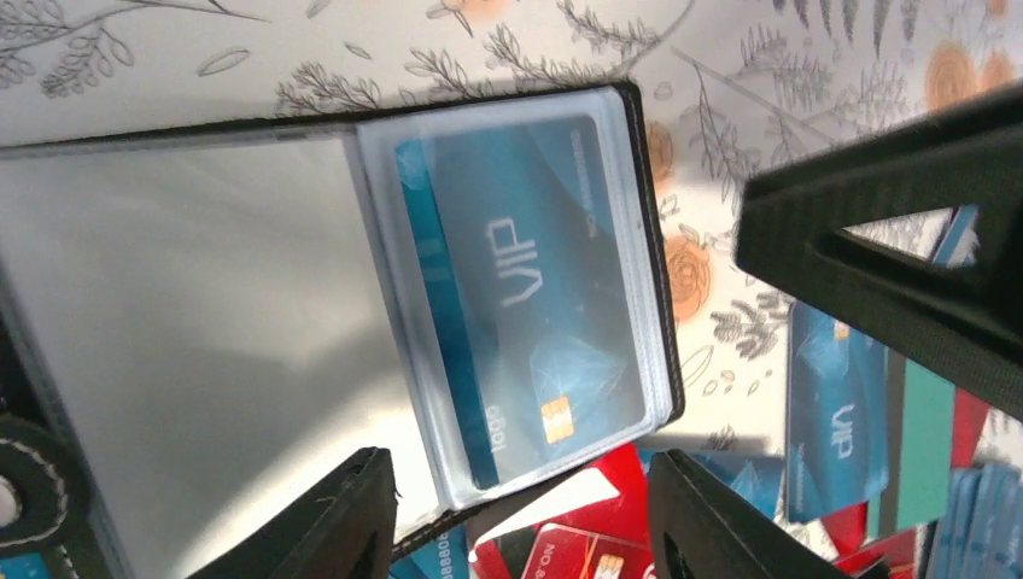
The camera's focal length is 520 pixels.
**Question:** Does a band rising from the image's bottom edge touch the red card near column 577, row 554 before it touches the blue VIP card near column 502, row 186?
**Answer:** yes

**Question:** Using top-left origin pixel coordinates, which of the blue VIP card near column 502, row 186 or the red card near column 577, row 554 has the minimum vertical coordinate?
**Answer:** the blue VIP card

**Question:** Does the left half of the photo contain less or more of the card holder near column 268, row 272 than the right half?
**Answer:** more

